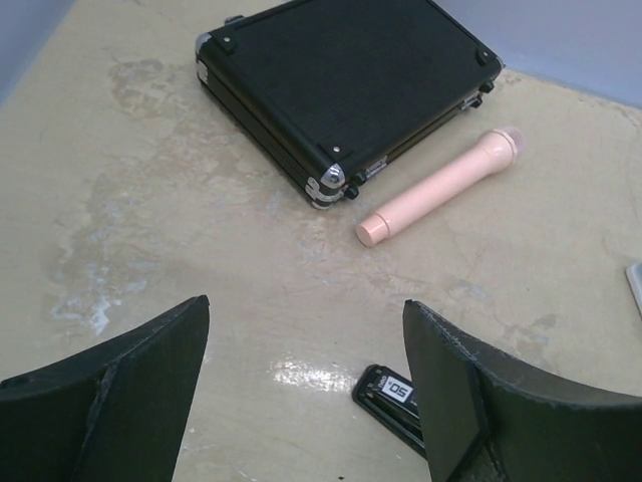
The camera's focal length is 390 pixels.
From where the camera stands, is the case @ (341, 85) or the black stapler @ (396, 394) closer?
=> the black stapler
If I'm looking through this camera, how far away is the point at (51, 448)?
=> 6.2 centimeters
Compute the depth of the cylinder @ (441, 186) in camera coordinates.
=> 39.7 centimeters
